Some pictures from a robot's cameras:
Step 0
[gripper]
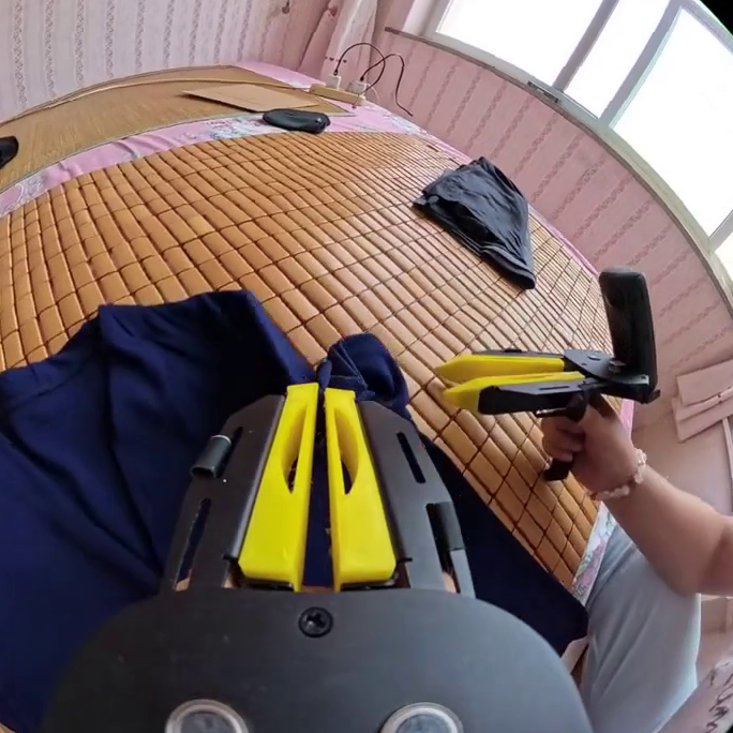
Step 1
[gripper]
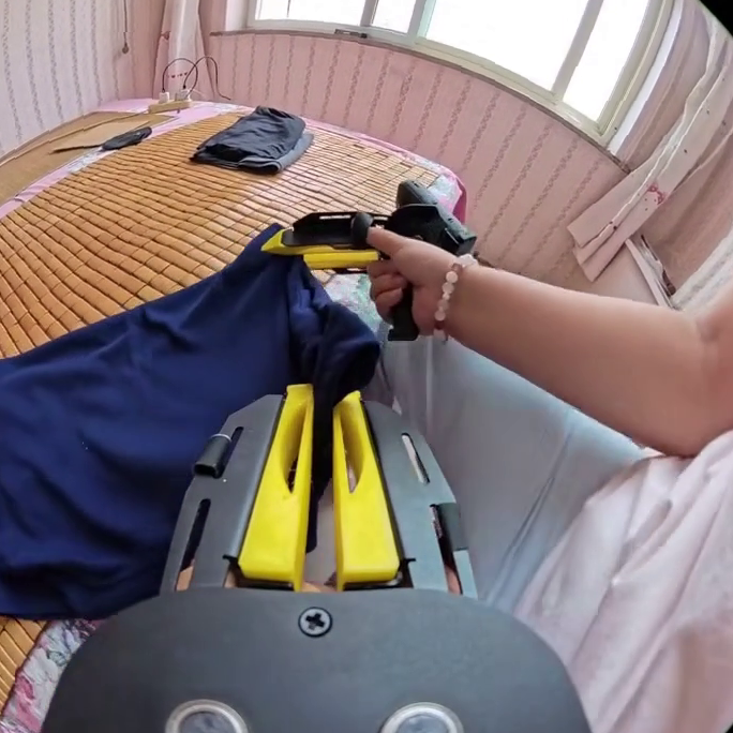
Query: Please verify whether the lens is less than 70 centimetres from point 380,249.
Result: Yep
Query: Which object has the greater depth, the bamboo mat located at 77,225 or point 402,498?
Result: The bamboo mat located at 77,225
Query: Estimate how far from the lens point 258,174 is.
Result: 56.9 centimetres
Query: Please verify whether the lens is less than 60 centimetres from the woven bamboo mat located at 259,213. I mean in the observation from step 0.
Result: Yep
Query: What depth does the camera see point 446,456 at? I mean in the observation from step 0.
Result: 25.5 centimetres
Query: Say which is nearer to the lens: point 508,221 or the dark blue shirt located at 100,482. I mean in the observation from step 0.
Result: The dark blue shirt located at 100,482
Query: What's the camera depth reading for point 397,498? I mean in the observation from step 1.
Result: 7.4 centimetres
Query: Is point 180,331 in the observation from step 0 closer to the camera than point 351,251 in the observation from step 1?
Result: Yep
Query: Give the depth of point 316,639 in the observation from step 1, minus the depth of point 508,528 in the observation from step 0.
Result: -20.8 centimetres
